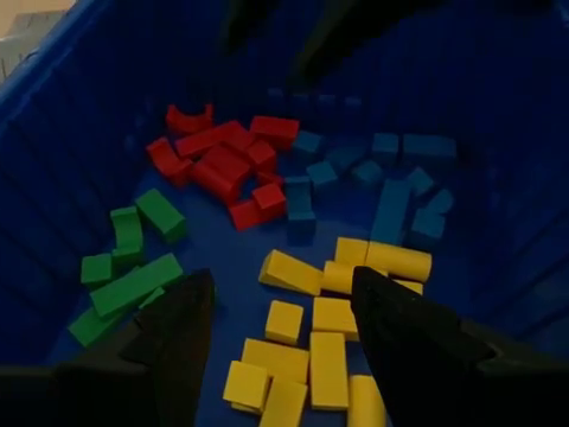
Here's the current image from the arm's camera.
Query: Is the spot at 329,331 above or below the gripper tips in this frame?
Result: The spot at 329,331 appears below the gripper tips in the frame.
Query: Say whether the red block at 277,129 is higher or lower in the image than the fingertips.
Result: The red block at 277,129 is higher in the image.
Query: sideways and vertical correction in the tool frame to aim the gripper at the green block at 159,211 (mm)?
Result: Go 113 mm to the left and 86 mm down.
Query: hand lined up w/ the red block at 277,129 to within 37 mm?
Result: Yes
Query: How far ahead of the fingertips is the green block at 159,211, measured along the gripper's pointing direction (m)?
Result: The green block at 159,211 is 0.308 m ahead.
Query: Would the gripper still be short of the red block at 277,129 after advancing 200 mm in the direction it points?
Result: Yes
